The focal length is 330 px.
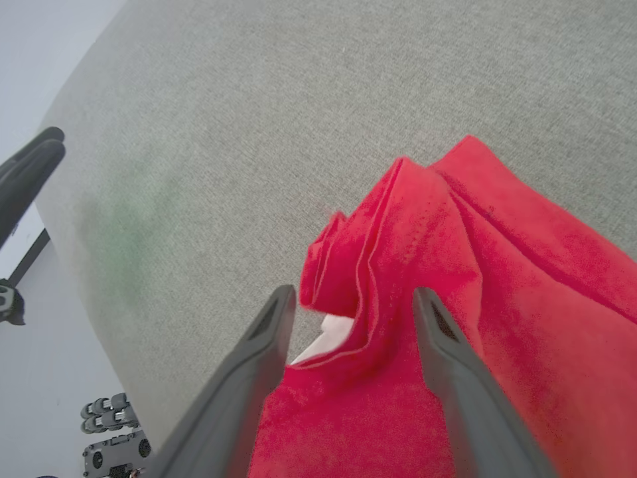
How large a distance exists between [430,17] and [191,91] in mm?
183

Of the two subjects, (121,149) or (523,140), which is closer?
(523,140)

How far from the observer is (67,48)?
17.67 inches

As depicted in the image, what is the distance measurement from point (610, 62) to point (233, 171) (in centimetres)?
21.1

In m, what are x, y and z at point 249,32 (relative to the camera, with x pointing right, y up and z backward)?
(-0.053, 0.159, -0.254)

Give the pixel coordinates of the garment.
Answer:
[523, 318]

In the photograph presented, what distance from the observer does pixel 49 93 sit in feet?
1.397

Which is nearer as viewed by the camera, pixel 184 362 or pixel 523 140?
pixel 523 140

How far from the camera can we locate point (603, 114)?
0.131 m

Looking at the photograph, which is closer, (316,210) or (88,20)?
(316,210)

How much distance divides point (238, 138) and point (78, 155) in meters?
0.199

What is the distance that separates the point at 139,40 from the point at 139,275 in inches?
9.77

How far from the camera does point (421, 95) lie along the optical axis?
0.171 metres

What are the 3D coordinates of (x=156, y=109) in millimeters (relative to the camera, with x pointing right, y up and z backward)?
(-131, 106, -277)

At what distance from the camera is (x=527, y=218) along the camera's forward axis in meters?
0.119

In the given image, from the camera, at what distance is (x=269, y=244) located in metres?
0.188

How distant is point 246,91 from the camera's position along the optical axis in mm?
233

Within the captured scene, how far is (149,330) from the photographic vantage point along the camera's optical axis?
22.4cm
